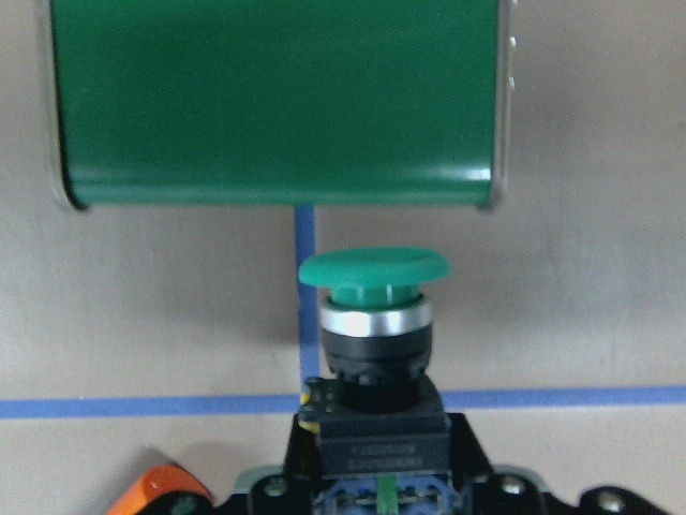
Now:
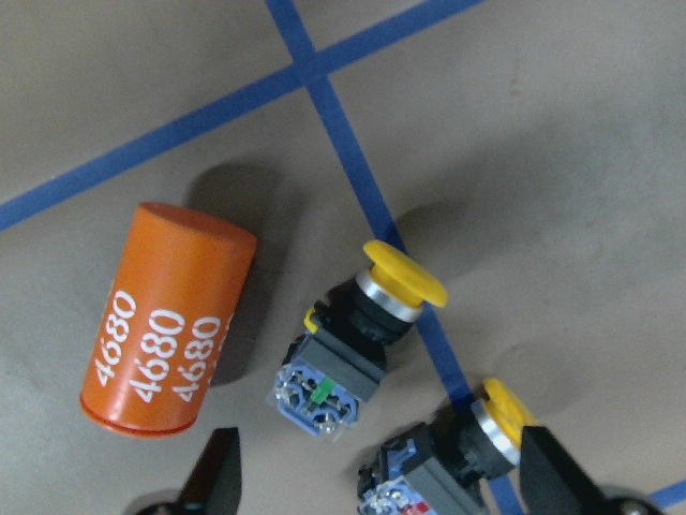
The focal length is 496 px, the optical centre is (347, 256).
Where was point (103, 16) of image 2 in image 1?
[174, 301]
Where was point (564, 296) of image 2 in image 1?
out of view
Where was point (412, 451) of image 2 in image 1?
out of view
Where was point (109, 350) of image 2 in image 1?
out of view
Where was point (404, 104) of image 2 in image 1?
hidden
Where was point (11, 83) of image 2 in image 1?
[79, 316]
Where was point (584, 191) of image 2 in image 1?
out of view
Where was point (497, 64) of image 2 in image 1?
hidden
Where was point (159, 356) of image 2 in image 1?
out of view
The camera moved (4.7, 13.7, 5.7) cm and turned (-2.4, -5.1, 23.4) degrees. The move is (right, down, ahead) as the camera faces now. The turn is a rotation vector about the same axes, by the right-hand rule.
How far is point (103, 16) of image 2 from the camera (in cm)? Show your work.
In image 1: (174, 301)
Lens distortion: small
Corrected for the turn = (174, 301) rotated by (2.4, 5.1, -23.4) degrees = (248, 334)
Parallax in y = 334 - 16 = 318 px
Pixels from centre = 334 - 256 = 78 px
Depth = (focal length × move down - pixels from centre × move ahead) / parallax = (496 × 13.7 - 78 × 5.7) / 318 = (6795.2 - 444.6) / 318 = 6350.6 / 318 = 20.0 cm
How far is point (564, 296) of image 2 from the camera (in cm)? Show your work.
In image 1: out of view, so can't triangulate
Depth by eye ≈ 21.3 cm
